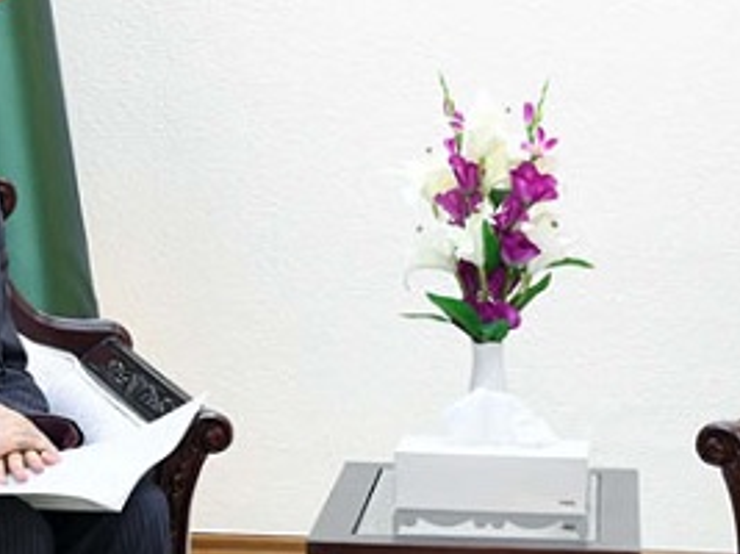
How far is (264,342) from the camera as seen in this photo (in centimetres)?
456

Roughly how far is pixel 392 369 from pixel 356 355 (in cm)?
8

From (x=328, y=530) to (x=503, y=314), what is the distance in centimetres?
40

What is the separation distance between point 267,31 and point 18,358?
1.19 meters

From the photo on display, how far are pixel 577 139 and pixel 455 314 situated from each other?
1.17 m

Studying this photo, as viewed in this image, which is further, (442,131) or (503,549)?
(442,131)

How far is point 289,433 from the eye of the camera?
4.57 meters

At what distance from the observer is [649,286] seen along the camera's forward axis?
4.41 m

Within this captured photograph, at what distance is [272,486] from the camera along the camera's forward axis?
4.59 metres

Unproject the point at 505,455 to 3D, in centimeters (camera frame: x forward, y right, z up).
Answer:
(319, 19, -25)

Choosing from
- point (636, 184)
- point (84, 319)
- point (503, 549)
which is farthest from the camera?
point (636, 184)

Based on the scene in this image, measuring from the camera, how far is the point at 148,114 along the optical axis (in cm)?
455

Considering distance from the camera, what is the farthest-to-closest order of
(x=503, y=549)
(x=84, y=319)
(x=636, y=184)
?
(x=636, y=184) → (x=84, y=319) → (x=503, y=549)

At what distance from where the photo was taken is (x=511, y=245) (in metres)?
3.25

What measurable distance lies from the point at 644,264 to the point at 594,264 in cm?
10

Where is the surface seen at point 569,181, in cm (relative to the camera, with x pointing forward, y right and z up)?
(441, 39, 19)

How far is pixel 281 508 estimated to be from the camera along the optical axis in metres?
4.60

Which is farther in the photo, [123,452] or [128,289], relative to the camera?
[128,289]

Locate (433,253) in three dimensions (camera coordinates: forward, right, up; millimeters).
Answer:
(3289, 93, 34)

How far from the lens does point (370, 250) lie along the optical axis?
14.8ft

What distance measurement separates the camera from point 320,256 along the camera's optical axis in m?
4.52

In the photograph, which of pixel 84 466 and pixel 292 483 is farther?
pixel 292 483

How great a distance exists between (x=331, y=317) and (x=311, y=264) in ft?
0.37
